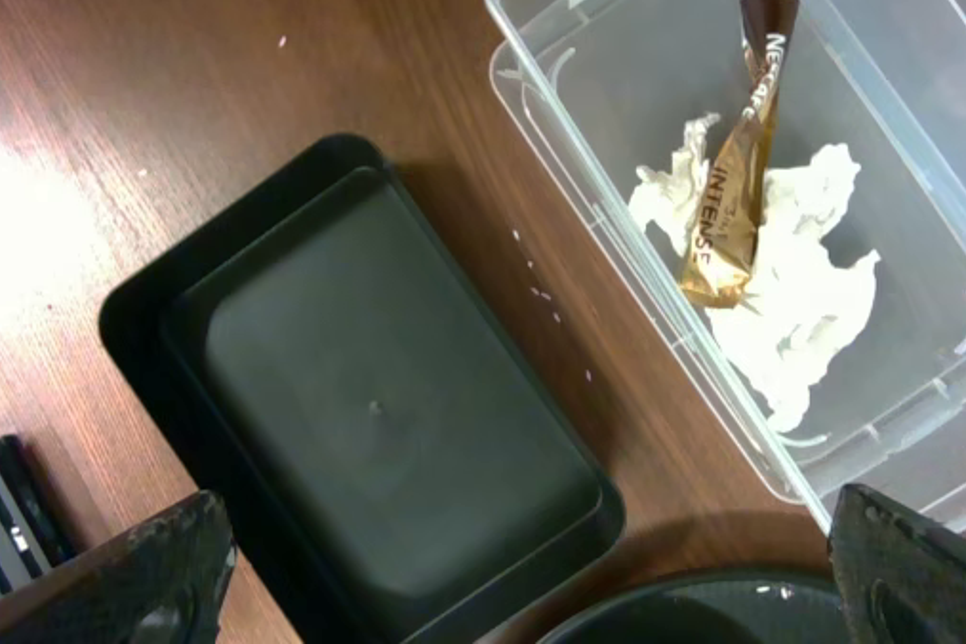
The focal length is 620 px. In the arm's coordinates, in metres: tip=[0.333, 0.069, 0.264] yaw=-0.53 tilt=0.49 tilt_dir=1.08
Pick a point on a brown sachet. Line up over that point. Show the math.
Brown sachet: pixel (715, 275)
Where the gripper would land: (543, 376)
Gap right in the image: about 0.092 m
Gap up in the image: about 0.059 m
Image right, in the arm's axes = (cos(yaw), sin(yaw)) = (cos(-0.53), sin(-0.53)) = (0.863, -0.506)
Image up, in the arm's axes = (-sin(yaw), cos(yaw)) = (0.506, 0.863)
Move = gap right * image right + gap up * image up = 0.092 * (0.863, -0.506) + 0.059 * (0.506, 0.863) = (0.109, 0.004) m
Goal = tip + move = (0.333, 0.069) + (0.109, 0.004) = (0.442, 0.073) m
Distance to move = sqrt(0.109^2 + 0.004^2) = 0.109 m
Lined up before the move (within 0.02 m)? 0.109 >= 0.02, so no
